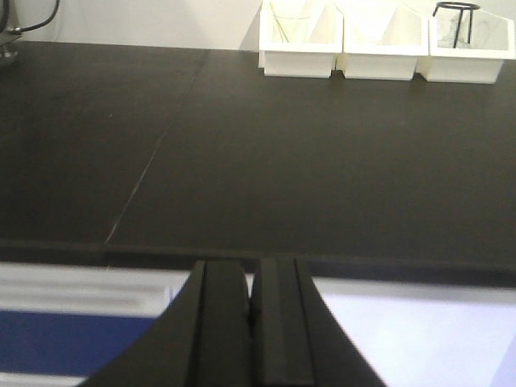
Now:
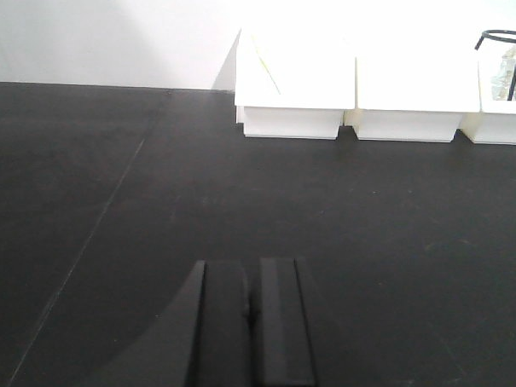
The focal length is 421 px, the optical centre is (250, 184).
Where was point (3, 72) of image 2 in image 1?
[85, 35]
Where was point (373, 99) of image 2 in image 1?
[355, 44]
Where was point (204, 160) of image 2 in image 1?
[237, 85]
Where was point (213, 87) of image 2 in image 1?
[240, 48]
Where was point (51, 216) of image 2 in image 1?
[146, 106]
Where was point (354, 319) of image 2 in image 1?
[326, 148]
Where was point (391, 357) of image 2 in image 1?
[344, 159]
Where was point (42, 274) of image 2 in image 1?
[150, 127]
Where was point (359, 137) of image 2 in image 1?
[345, 76]
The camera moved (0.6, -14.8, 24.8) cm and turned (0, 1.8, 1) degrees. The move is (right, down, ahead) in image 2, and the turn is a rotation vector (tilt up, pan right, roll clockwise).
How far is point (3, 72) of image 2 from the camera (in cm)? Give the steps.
Same point in image 1: (85, 35)
Lens distortion: small
With the camera's turn undone = (85, 35) rotated by (0, -1.8, -1) degrees = (67, 36)
Shift in x = 67 - 3 = 64 px
Pixels from centre = 67 - 250 = -183 px
Depth = (focal length * move right - pixels from centre * move ahead) / shift = (421 * 0.6 - (-183) * 24.8) / 64 = (252.6 - (-4538.4)) / 64 = 4791 / 64 = 74.9 cm
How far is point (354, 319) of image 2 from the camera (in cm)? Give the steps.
Same point in image 1: (326, 148)
Lens distortion: small
With the camera's turn undone = (326, 148) rotated by (0, -1.8, -1) degrees = (312, 147)
Shift in y = 147 - 319 = -172 px
Pixels from centre = 147 - 184 = -37 px
Depth = (focal length * move down - pixels from centre * move ahead) / shift = (421 * (-14.8) - (-37) * 24.8) / (-172) = (-6230.8 - (-917.6)) / (-172) = -5313.2 / (-172) = 30.9 cm
